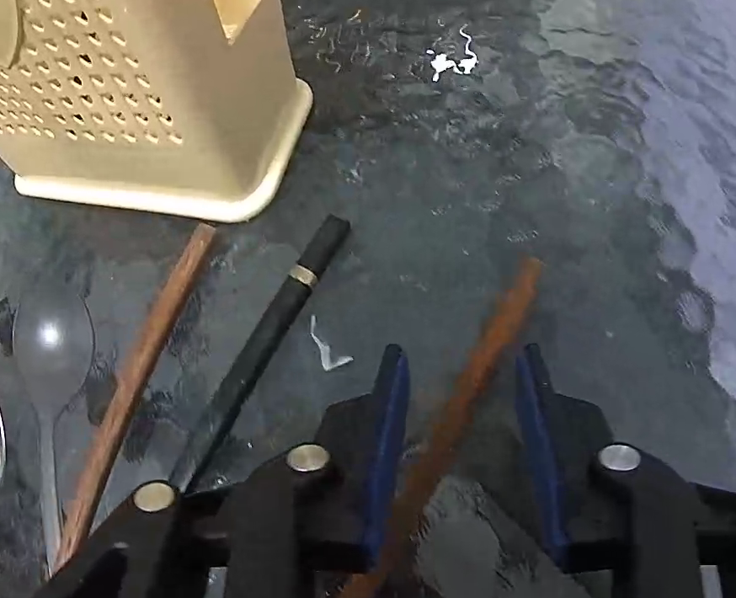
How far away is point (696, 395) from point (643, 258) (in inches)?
1.76

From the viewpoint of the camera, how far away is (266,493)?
7.5 cm

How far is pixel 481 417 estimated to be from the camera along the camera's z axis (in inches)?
5.08

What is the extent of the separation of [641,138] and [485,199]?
63mm

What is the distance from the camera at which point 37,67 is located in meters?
0.111

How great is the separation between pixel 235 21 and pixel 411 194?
7.5cm

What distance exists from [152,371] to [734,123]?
222 millimetres

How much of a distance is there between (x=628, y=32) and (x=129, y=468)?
0.249 metres

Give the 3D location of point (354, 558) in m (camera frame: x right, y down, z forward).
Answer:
(-0.003, 0.038, 0.069)

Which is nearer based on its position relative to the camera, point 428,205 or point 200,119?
point 200,119

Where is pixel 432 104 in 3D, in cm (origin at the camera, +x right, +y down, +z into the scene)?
(2.2, -6.9, 17.5)

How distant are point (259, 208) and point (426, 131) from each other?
2.44 inches

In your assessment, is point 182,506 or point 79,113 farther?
point 79,113

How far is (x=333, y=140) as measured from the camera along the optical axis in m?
0.174

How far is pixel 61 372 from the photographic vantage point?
0.147 meters

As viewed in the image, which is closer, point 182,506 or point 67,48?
point 182,506

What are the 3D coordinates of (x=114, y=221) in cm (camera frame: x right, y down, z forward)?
(-9.4, -2.5, 17.3)

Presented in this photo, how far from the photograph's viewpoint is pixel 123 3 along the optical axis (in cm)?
8.8

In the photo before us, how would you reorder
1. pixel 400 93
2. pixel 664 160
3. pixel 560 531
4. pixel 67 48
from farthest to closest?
pixel 400 93 → pixel 664 160 → pixel 67 48 → pixel 560 531

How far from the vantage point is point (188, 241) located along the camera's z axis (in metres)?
0.164

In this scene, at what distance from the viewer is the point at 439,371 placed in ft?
0.445

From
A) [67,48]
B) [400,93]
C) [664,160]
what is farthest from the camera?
[400,93]

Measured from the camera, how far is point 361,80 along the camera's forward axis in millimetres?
185
